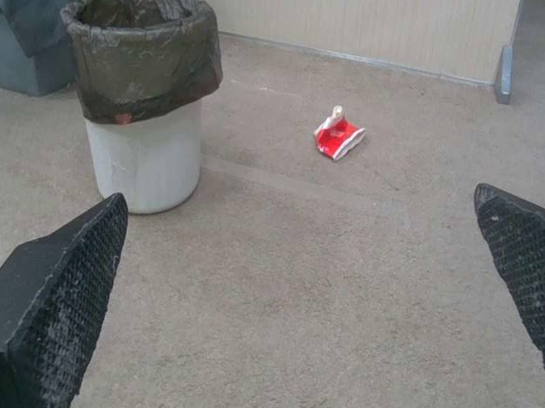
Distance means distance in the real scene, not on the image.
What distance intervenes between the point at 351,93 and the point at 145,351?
911 mm

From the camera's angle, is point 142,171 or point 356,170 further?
point 356,170

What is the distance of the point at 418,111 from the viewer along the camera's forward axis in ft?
3.979

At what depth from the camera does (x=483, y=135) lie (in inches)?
44.33

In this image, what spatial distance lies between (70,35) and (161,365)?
0.389 meters

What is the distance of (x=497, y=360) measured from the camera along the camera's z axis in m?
0.573

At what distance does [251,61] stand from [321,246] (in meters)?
0.819

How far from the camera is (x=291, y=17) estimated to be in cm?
156.0

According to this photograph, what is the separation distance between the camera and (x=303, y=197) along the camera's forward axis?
833 mm

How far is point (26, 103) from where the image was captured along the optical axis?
3.471 ft

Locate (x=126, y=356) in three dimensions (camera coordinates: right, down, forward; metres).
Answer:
(-0.183, 0.143, 0.528)

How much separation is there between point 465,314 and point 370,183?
315 mm

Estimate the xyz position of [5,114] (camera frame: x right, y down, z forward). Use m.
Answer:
(-0.641, -0.161, 1.001)

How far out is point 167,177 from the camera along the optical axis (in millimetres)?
739

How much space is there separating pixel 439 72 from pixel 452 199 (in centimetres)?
72.2

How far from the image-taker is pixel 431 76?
145.3 centimetres

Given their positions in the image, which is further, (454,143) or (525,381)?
(454,143)

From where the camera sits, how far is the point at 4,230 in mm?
691

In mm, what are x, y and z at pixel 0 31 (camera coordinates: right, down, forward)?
(-685, -326, 1045)

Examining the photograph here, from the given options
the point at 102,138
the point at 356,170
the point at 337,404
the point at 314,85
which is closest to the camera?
the point at 337,404

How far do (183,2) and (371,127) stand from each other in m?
0.545

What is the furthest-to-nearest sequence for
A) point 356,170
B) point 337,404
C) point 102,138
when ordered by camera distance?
1. point 356,170
2. point 102,138
3. point 337,404

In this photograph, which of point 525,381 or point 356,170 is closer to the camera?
point 525,381
